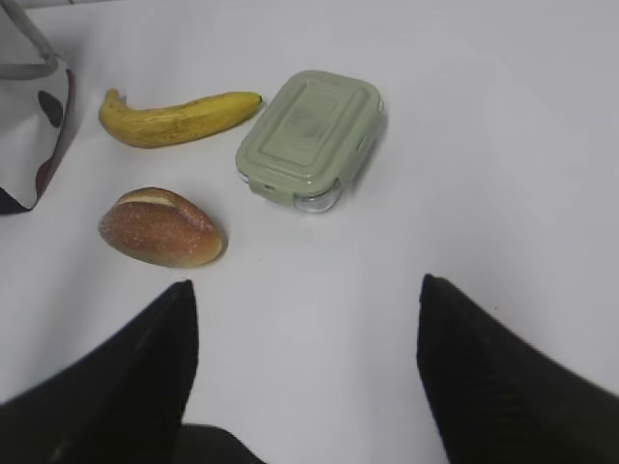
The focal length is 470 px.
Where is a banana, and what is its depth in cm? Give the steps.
Position in the image: (153, 128)
Endpoints: (99, 117), (243, 120)
Span in pixels = √((243 − 99)² + (120 − 117)²) = 144 px
Actual span ≈ 15.5 cm
Distance = focal length × actual span / span in pixels = 470 × 15.5 / 144 = 50.6 cm
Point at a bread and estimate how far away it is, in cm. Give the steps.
Position in the image: (153, 226)
Endpoints: (109, 210), (222, 248)
Span in pixels = √((222 − 109)² + (248 − 210)²) = 119 px
Actual span ≈ 10.1 cm
Distance = focal length × actual span / span in pixels = 470 × 10.1 / 119 = 39.9 cm
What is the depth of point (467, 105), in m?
0.483
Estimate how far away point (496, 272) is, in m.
0.384
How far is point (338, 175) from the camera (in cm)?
39.7
